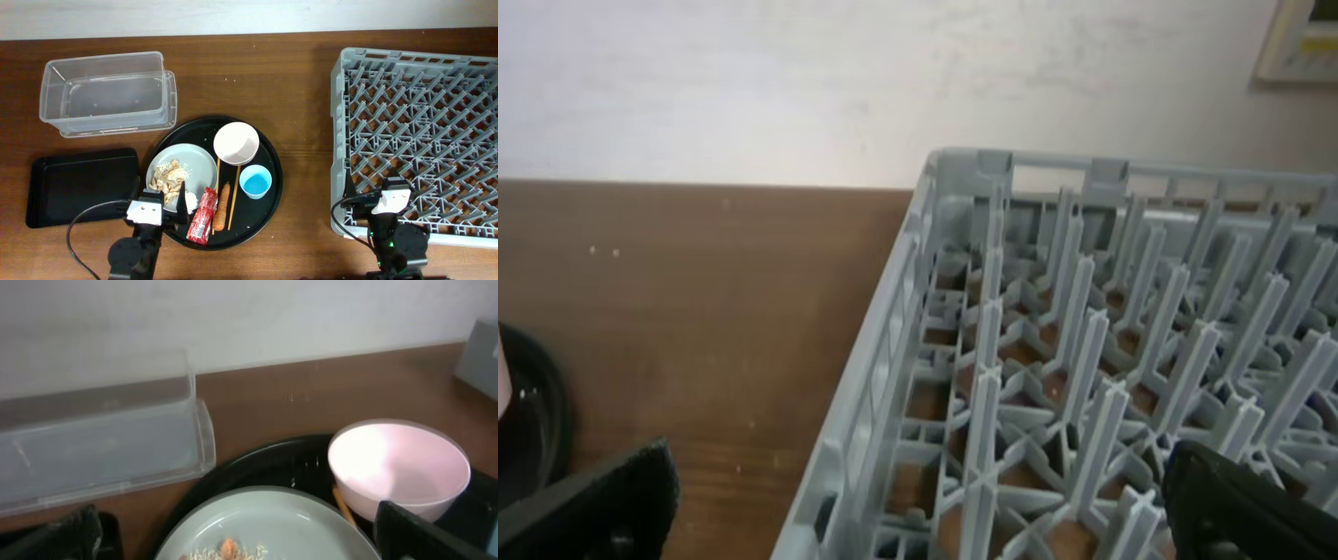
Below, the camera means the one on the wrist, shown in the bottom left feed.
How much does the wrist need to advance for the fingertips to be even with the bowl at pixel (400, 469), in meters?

roughly 0.190 meters

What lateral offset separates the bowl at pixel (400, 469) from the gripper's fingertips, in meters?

0.181 meters right

